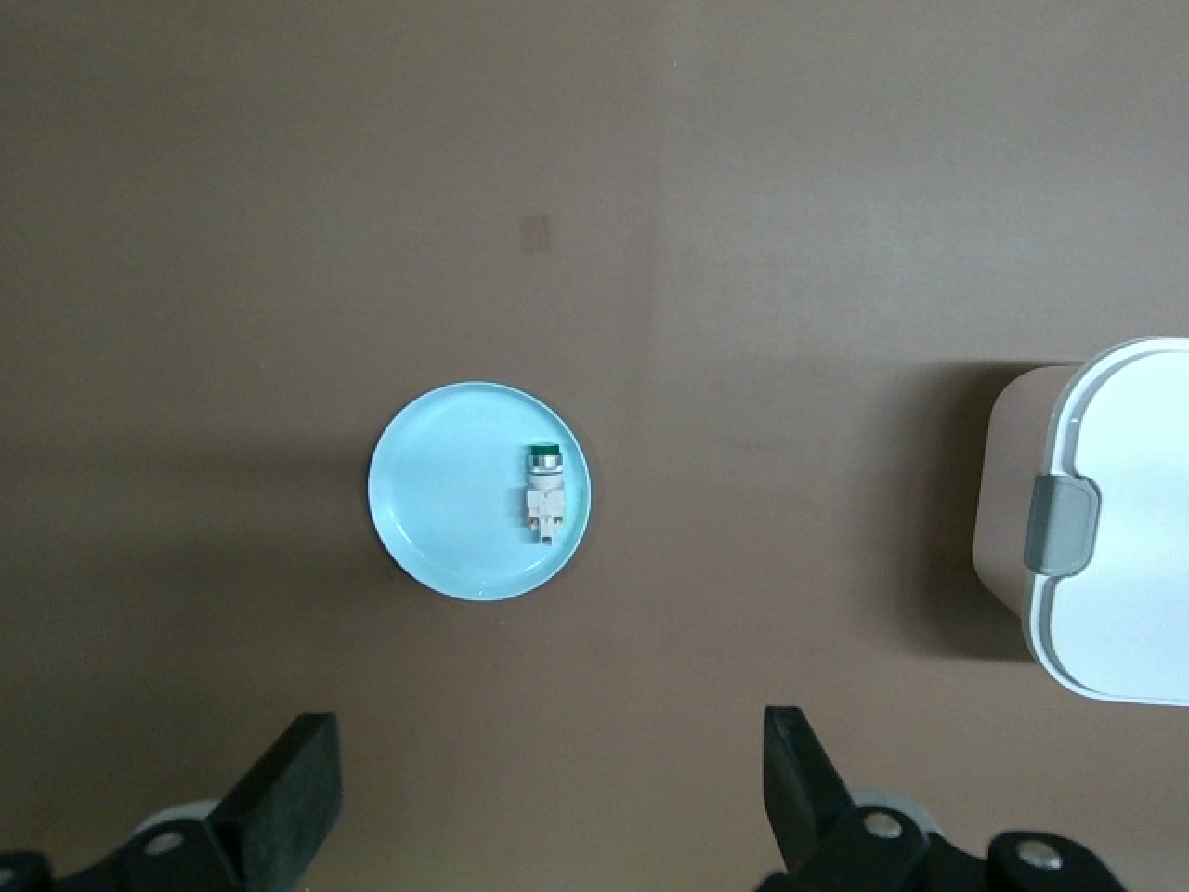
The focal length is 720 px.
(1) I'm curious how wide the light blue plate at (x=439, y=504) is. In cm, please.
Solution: 19 cm
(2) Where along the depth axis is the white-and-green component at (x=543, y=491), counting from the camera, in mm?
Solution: 580 mm
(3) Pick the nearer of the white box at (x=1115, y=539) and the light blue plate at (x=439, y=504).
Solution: The white box
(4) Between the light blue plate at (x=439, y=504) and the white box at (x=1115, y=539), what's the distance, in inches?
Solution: 19 in
